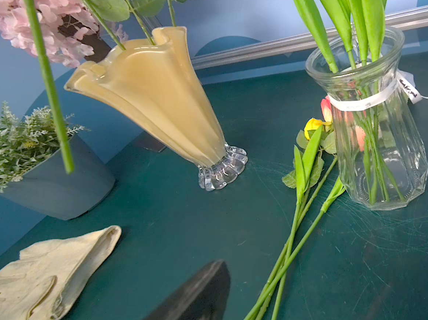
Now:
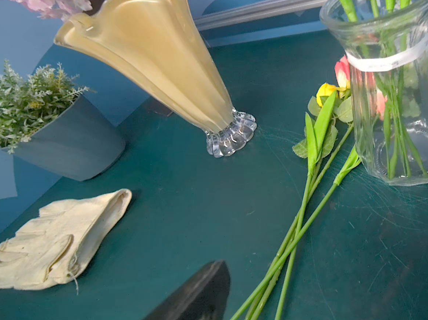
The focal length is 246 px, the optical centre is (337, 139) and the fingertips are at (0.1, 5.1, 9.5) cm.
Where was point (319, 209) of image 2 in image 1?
[307, 236]
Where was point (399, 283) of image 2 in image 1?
[381, 301]
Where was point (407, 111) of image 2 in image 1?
[382, 143]
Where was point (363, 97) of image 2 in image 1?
[344, 132]
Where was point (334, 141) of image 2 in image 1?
[321, 171]
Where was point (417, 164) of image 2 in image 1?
[395, 190]
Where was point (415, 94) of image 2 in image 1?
[390, 128]
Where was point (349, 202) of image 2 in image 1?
[334, 228]
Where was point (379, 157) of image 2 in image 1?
[362, 184]
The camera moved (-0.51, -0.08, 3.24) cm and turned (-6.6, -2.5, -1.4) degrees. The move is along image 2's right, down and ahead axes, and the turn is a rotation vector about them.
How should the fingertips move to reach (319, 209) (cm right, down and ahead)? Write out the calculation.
Match in image 1: (307, 236)
Lens distortion: small
Without the rotation = (307, 236) rotated by (6.6, 2.5, 1.4) degrees = (317, 204)
Parallax in y = 204 − 209 = -5 px, too small to triangulate
Depth by eye ≈ 29.0 cm
Right of the camera ≈ -2.1 cm
Down from the camera ≈ 7.7 cm
Offset = (right, down, depth) − fingertips = (-2.1, 7.7, 29.0) − (0.1, 5.1, 9.5) = (-2.2, 2.6, 19.5) cm
Between the fingers? no
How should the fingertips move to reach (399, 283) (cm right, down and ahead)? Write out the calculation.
Match in image 1: (381, 301)
Lens distortion: small, but non-square pixels can throw off triangulation
Depth by eye ≈ 21.9 cm
Right of the camera ≈ 5.6 cm
Down from the camera ≈ 12.0 cm
Offset = (right, down, depth) − fingertips = (5.6, 12.0, 21.9) − (0.1, 5.1, 9.5) = (5.5, 6.9, 12.4) cm
Between the fingers? no
